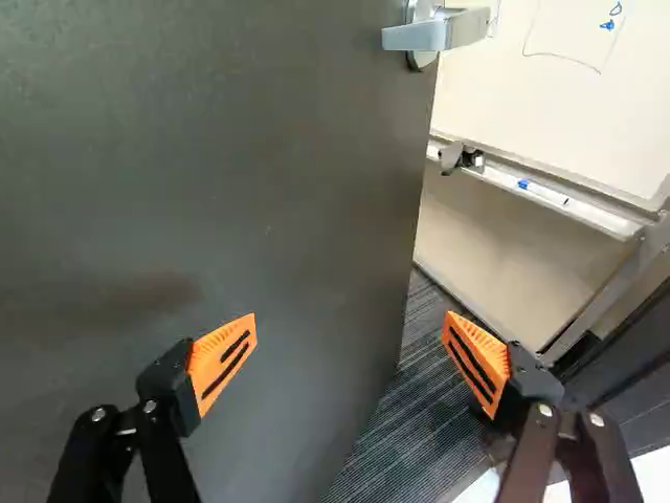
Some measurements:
Operator: What depth does the camera see the surface at (565,334) at, in mm? Just the number.
Robot: 728
Operator: which of the surface at (481,260) and the handle located at (434,31) does the camera see from farther away
Robot: surface at (481,260)
Operator: Can you tell me whether the surface at (596,399) or the surface at (315,136) is closer to the camera?
Robot: surface at (315,136)
Operator: Who's closer to the camera, the surface at (430,392) or the surface at (424,466)?
Robot: surface at (424,466)
Operator: If I'm looking through this camera, how far away is the surface at (437,444), in mm? Just the number.
Robot: 793
Operator: How far is it from the handle located at (434,31) over to the surface at (481,260), in mm? Just the number.
Robot: 930
